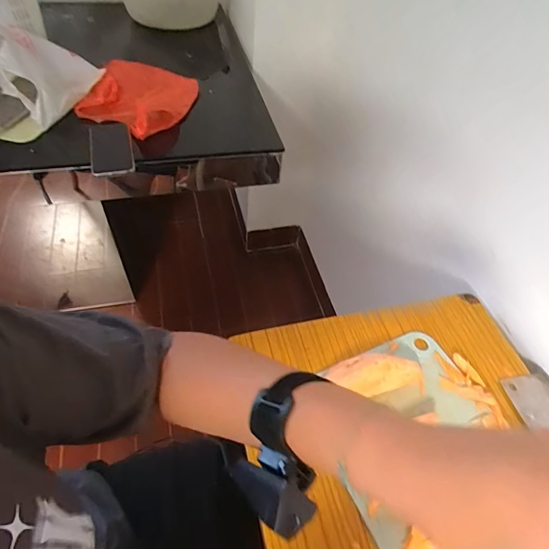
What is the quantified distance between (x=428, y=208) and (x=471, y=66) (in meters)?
0.495

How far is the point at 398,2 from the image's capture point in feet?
3.318

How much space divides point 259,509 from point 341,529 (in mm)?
202

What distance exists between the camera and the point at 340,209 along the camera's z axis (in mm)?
1588

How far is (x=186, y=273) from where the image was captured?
1.947 m

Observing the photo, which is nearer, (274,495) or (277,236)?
(274,495)

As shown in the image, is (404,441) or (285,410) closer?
(404,441)

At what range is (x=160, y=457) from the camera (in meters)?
0.620

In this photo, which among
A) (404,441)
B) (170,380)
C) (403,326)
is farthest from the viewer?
(403,326)

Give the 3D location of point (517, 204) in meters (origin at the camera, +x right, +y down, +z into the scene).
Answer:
(0.821, -0.235, 1.329)

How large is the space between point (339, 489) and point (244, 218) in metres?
1.303

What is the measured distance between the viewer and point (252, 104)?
4.086ft

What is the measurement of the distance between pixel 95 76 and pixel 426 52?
0.927 metres

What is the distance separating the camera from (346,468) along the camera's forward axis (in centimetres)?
23.9

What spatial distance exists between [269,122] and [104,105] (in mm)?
623

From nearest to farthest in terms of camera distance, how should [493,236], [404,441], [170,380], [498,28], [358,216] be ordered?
[404,441]
[170,380]
[498,28]
[493,236]
[358,216]

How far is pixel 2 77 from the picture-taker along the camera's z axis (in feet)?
2.409

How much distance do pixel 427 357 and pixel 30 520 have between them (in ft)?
1.571

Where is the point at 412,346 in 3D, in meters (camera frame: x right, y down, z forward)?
(0.196, 0.103, 0.559)

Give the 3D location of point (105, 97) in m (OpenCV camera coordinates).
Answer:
(-0.357, -0.375, 0.834)

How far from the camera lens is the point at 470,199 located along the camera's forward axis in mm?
1397

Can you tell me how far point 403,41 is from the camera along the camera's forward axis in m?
1.142
